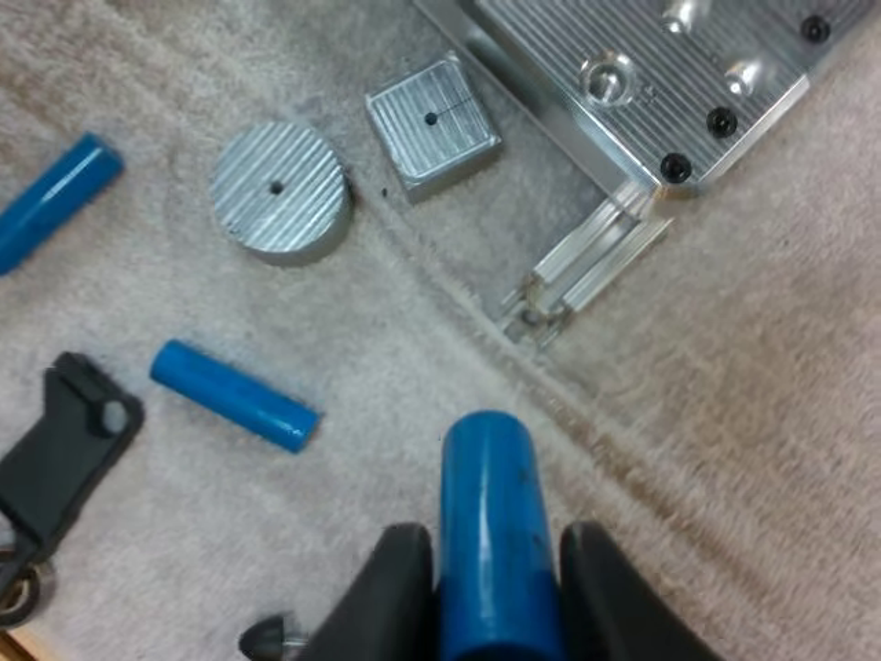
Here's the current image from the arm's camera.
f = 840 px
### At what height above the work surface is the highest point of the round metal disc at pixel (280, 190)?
1.1 in

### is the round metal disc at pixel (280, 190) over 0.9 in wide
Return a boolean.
true

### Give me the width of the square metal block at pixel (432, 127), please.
1.5 in

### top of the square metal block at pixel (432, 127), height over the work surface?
1.1 in

